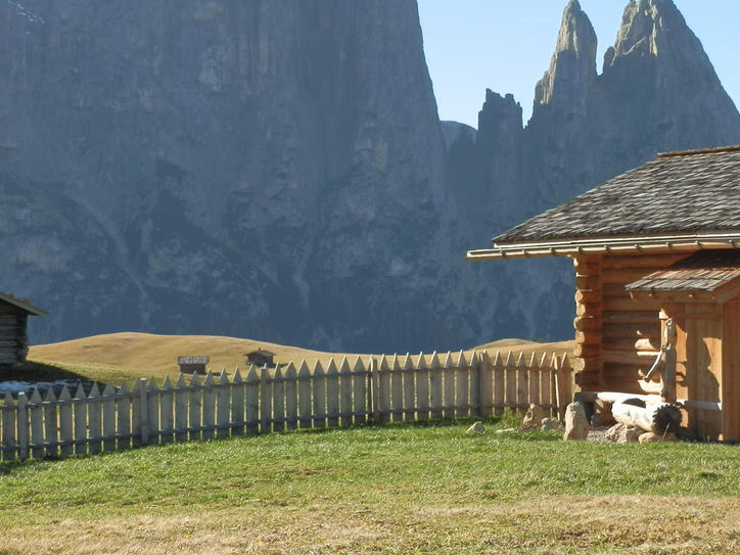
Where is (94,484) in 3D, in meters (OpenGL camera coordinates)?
(-3.33, -2.51, -14.85)

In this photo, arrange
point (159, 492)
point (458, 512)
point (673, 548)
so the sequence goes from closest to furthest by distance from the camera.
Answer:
point (673, 548) < point (458, 512) < point (159, 492)

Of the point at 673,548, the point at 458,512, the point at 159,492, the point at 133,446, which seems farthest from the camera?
the point at 133,446

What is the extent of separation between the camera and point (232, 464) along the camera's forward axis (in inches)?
637

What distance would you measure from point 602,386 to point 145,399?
765 centimetres

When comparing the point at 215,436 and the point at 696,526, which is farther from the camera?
the point at 215,436

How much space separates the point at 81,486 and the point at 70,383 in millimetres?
21823

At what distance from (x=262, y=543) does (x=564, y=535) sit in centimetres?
257

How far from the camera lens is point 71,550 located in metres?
10.3

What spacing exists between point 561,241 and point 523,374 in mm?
3113

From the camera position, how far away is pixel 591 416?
20.6 meters

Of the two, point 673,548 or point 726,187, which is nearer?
point 673,548

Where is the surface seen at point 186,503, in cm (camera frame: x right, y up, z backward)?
(-199, -246, -1332)

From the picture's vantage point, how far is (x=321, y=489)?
13886 mm

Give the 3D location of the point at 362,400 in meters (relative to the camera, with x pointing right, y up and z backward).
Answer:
(-0.13, -2.20, -21.78)

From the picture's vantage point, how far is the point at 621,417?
736 inches

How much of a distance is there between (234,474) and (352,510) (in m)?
3.49

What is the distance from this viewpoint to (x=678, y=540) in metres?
9.87

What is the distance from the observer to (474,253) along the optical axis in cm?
2190

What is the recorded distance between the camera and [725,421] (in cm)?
1739

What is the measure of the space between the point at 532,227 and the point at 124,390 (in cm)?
773

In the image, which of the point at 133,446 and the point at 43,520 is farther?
the point at 133,446

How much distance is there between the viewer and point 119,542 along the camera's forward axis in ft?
34.7
